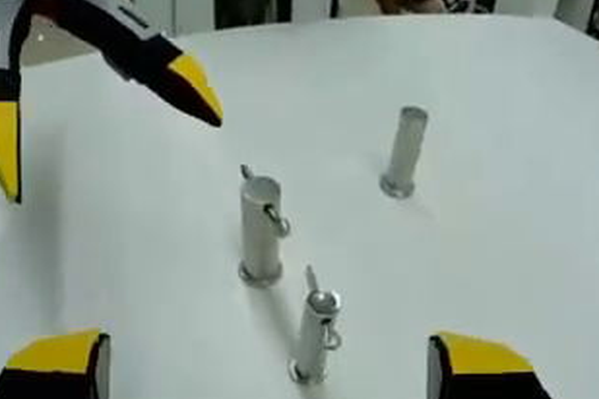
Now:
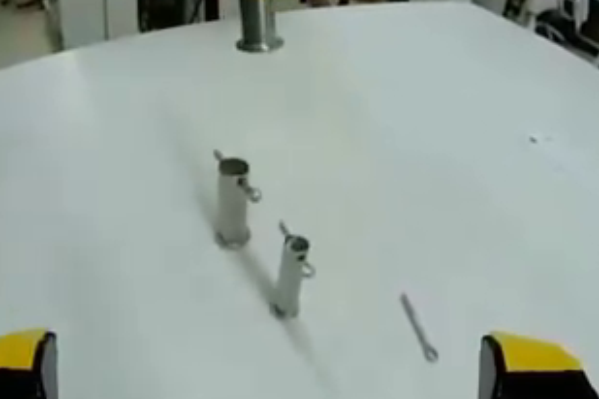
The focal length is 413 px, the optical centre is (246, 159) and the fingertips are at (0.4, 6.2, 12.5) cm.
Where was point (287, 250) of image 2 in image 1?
[310, 311]
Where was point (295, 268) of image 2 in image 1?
[318, 333]
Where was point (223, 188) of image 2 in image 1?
[248, 215]
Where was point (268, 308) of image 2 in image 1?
[288, 369]
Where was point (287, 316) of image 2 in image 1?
[309, 382]
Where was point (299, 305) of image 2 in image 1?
[323, 373]
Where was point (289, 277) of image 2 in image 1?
[312, 342]
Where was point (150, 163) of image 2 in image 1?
[180, 174]
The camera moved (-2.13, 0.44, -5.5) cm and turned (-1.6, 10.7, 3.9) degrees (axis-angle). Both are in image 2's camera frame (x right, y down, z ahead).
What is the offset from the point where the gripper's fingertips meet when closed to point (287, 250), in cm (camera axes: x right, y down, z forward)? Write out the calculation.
Match in image 1: (310, 311)
Lens distortion: small
Corrected for the turn = (310, 311) rotated by (1.6, -10.7, -3.9) degrees = (242, 294)
Parallax in x = 242 - 287 = -45 px
Pixels from centre = 242 - 246 = -4 px
Depth = (focal length * move right - pixels from centre * move ahead) / parallax = (413 * (-2.13) - (-4) * (-5.5)) / (-45) = (-879.69 - 22) / (-45) = -901.69 / (-45) = 20.0 cm
Right of the camera = (x - centre x) * depth / focal length = (287 - 246) * 20.0 / 413 = 2.0 cm
Down from the camera = (y - centre y) * depth / focal length = (250 - 159) * 20.0 / 413 = 4.4 cm
From the fingertips = (right, down, depth) - fingertips = (2.0, 4.4, 20.0) - (0.4, 6.2, 12.5) = (1.6, -1.8, 7.5) cm
Between the fingers? no
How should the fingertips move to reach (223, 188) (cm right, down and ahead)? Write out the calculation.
Match in image 1: (248, 215)
Lens distortion: small
Corrected for the turn = (248, 215) rotated by (1.6, -10.7, -3.9) degrees = (174, 206)
Parallax in x = 174 - 223 = -49 px
Pixels from centre = 174 - 246 = -72 px
Depth = (focal length * move right - pixels from centre * move ahead) / parallax = (413 * (-2.13) - (-72) * (-5.5)) / (-49) = (-879.69 - 396) / (-49) = -1275.69 / (-49) = 26.0 cm
Right of the camera = (x - centre x) * depth / focal length = (223 - 246) * 26.0 / 413 = -1.4 cm
Down from the camera = (y - centre y) * depth / focal length = (188 - 159) * 26.0 / 413 = 1.8 cm
From the fingertips = (right, down, depth) - fingertips = (-1.4, 1.8, 26.0) - (0.4, 6.2, 12.5) = (-1.8, -4.4, 13.5) cm
Between the fingers? no
